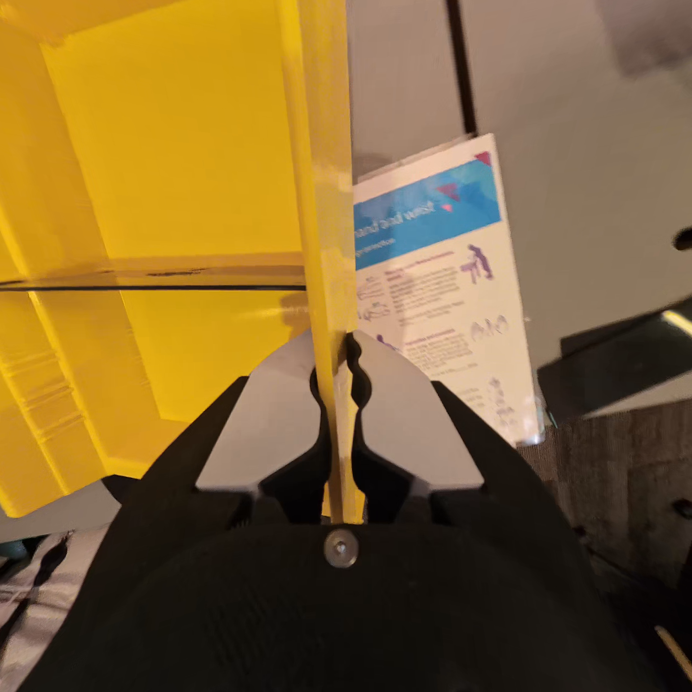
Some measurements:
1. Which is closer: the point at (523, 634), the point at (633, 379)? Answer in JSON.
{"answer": "point at (523, 634)"}
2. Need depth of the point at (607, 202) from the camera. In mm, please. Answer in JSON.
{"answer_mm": 252}
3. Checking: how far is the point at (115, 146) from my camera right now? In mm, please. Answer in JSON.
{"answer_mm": 173}
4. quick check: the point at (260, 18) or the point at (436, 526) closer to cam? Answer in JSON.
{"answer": "point at (436, 526)"}
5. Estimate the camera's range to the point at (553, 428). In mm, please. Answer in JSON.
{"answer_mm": 1087}
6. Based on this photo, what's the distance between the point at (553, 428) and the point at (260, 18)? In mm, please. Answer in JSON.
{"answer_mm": 1336}
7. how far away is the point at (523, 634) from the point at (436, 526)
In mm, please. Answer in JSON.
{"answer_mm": 17}
